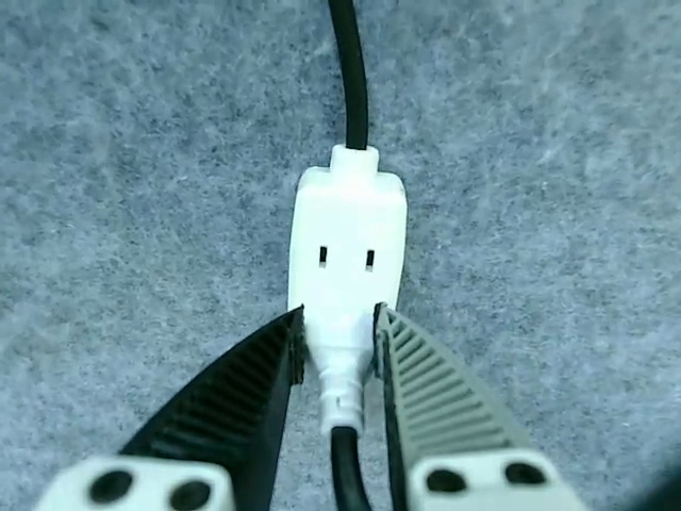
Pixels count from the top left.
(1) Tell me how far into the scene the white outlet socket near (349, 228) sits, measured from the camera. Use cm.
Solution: 12.2cm
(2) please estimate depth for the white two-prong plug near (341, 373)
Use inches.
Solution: 4.8in
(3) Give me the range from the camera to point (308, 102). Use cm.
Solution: 11.3cm
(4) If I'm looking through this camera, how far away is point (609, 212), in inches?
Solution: 4.8in
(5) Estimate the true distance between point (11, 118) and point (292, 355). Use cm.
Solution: 9.1cm
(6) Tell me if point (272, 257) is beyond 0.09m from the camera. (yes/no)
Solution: yes
